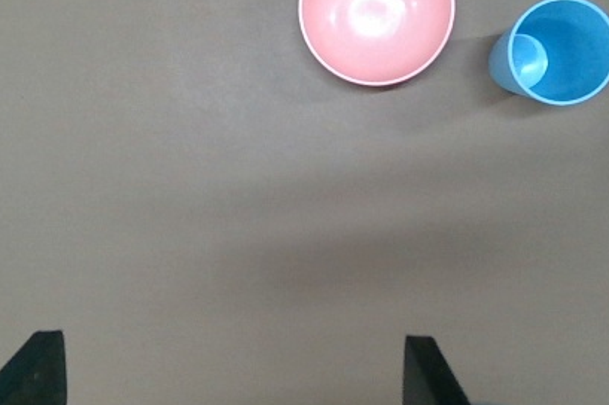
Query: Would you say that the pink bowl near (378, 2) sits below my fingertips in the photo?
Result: No
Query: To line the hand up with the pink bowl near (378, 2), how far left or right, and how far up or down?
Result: Right: 0.110 m / up: 0.143 m
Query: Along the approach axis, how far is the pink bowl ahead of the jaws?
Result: Approx. 0.397 m
